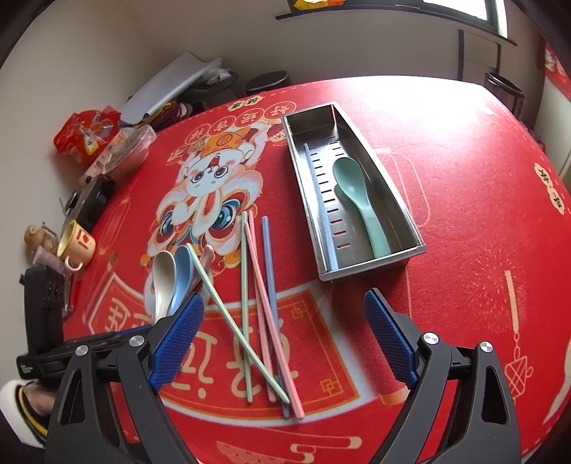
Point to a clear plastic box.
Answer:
(125, 150)

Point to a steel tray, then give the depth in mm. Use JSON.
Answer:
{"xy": [371, 266], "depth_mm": 165}

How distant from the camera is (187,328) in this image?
0.306 feet

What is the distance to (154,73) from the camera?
0.87m

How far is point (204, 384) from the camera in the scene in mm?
189

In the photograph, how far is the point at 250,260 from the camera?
249 mm

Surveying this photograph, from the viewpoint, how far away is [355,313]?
0.19m

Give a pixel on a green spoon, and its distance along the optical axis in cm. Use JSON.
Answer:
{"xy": [357, 193], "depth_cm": 23.7}

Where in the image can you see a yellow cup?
[77, 246]

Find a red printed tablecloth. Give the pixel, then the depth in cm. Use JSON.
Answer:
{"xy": [464, 178], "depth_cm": 21.3}

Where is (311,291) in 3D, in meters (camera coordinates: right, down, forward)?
(0.030, 0.053, 0.212)

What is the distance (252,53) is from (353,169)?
3.724 feet

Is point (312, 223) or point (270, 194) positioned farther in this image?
point (270, 194)

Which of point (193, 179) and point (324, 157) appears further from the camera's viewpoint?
point (193, 179)

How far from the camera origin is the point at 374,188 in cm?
24.5

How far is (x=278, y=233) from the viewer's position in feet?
0.84

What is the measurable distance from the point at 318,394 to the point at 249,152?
36.2cm

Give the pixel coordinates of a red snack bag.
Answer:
(86, 134)

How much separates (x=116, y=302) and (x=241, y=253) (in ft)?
0.83

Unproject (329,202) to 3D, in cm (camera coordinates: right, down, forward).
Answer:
(5.7, -4.1, 25.7)

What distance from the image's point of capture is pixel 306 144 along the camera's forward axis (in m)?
0.33

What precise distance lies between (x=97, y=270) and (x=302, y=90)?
2.052 ft

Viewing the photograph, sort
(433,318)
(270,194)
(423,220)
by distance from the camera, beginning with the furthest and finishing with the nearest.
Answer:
(270,194) → (423,220) → (433,318)
